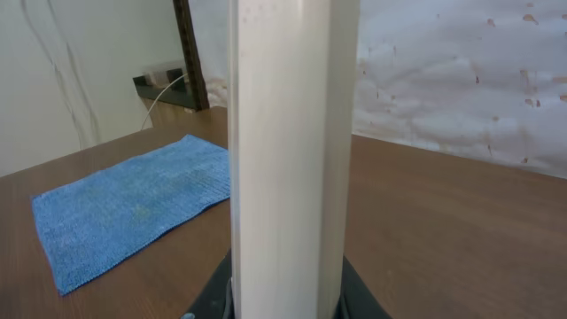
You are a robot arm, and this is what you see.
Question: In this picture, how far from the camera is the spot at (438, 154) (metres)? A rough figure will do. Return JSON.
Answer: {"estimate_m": 0.45}

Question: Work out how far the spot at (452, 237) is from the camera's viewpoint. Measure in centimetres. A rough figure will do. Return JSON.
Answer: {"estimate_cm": 29}

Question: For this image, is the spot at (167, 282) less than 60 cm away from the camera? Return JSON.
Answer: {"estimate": true}

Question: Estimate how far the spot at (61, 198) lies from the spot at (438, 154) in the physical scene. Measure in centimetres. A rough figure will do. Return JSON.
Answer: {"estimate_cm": 62}

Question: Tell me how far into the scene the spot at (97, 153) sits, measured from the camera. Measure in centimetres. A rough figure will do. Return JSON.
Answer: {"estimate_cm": 67}

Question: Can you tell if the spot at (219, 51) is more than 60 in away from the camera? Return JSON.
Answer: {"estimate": false}

